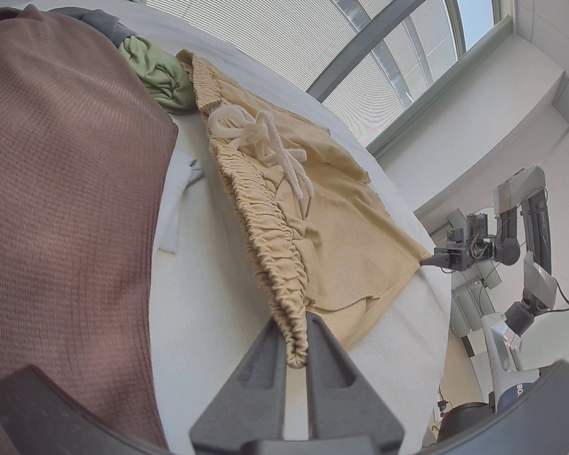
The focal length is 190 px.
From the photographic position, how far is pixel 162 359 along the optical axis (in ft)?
0.234

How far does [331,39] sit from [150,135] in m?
1.564

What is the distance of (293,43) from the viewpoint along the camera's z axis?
0.928 meters

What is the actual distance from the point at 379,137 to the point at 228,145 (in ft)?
7.095

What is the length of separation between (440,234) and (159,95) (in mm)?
2732

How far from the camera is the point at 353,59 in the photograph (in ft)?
3.382

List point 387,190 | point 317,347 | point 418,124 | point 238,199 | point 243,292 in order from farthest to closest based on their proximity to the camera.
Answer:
point 418,124
point 387,190
point 243,292
point 238,199
point 317,347

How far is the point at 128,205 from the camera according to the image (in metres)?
0.080

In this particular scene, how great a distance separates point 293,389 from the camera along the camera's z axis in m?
0.098

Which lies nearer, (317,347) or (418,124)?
(317,347)

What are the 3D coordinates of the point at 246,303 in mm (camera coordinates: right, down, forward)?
(-24, 48, 117)

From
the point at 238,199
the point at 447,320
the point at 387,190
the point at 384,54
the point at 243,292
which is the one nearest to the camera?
the point at 238,199

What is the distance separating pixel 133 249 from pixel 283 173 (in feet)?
0.340

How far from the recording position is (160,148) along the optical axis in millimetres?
116

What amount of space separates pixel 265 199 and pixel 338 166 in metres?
0.268

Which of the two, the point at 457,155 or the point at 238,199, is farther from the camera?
the point at 457,155

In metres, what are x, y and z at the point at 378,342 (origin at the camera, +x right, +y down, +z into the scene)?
(0.095, 0.120, 0.170)

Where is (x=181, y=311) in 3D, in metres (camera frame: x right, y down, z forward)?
(-0.054, 0.044, 0.090)

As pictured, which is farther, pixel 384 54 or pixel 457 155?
pixel 457 155

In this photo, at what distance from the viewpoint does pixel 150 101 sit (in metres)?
0.132

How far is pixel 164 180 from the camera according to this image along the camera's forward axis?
11.1 cm

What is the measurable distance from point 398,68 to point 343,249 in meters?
1.919

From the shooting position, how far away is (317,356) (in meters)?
0.062
